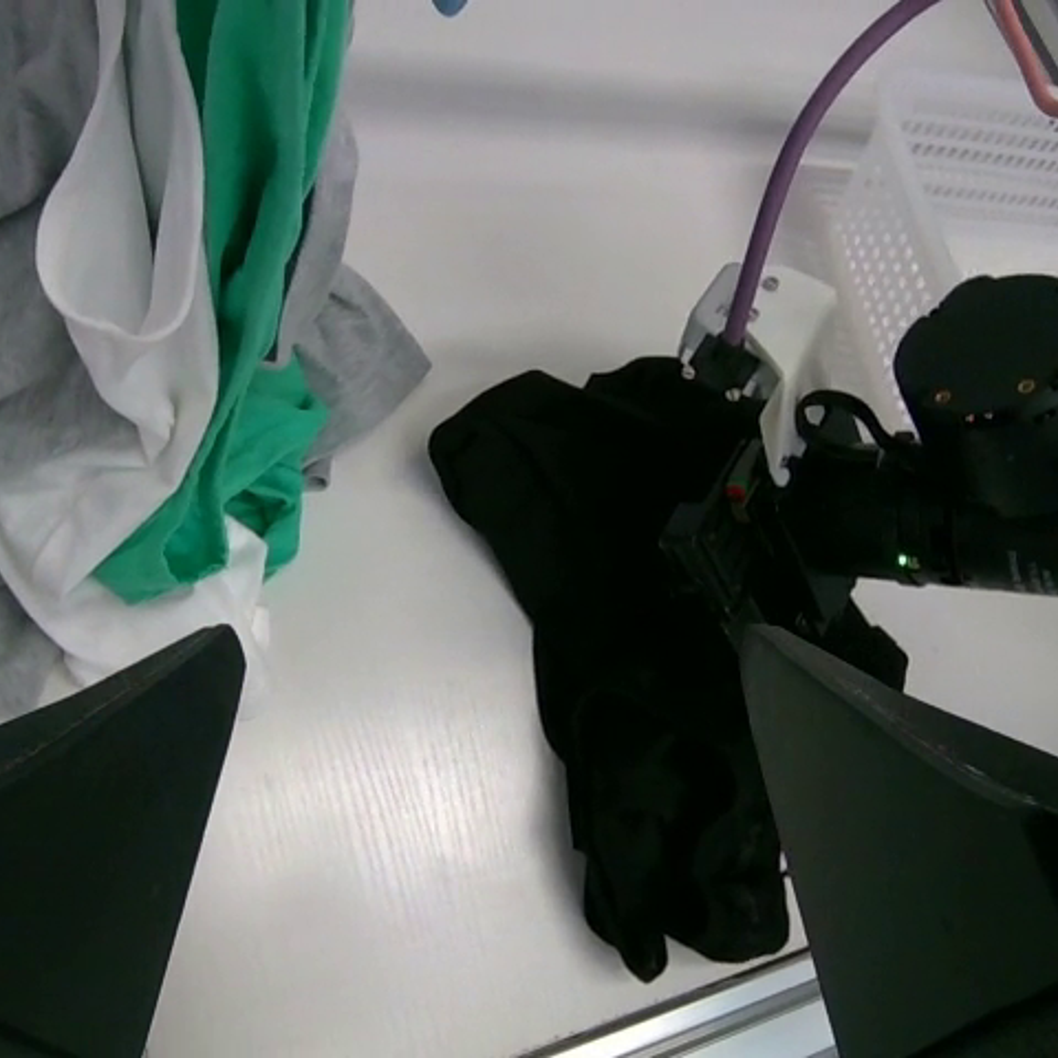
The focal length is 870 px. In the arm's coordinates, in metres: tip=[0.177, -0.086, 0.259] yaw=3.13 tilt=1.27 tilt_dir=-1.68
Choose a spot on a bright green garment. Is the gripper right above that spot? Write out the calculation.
Bright green garment: at (261, 56)
Going straight down, the gripper lands at: (335, 783)
Gap right in the picture ≈ -0.050 m
Gap up in the picture ≈ 0.126 m
Picture right, in the arm's axes = (cos(yaw), sin(yaw)) = (cos(3.13), sin(3.13)) = (-1.000, 0.012)
Picture up, in the arm's axes = (-sin(yaw), cos(yaw)) = (-0.012, -1.000)
Move = gap right * picture right + gap up * picture up = -0.050 * (-1.000, 0.012) + 0.126 * (-0.012, -1.000) = (0.048, -0.127) m
Target = tip + move = (0.177, -0.086) + (0.048, -0.127) = (0.225, -0.213) m
Distance to move = sqrt(0.048^2 + (-0.127)^2) = 0.136 m
Lined up (within 0.02 m)? 0.136 >= 0.02, so no
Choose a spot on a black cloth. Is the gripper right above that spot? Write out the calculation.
Black cloth: at (569, 474)
Going straight down, the gripper lands at: (335, 783)
Gap right in the picture ≈ 0.095 m
Gap up in the picture ≈ 0.140 m
Picture right, in the arm's axes = (cos(yaw), sin(yaw)) = (cos(3.13), sin(3.13)) = (-1.000, 0.012)
Picture up, in the arm's axes = (-sin(yaw), cos(yaw)) = (-0.012, -1.000)
Move = gap right * picture right + gap up * picture up = 0.095 * (-1.000, 0.012) + 0.140 * (-0.012, -1.000) = (-0.097, -0.139) m
Target = tip + move = (0.177, -0.086) + (-0.097, -0.139) = (0.080, -0.225) m
Distance to move = sqrt((-0.097)^2 + (-0.139)^2) = 0.169 m
Lined up (within 0.02 m)? 0.169 >= 0.02, so no
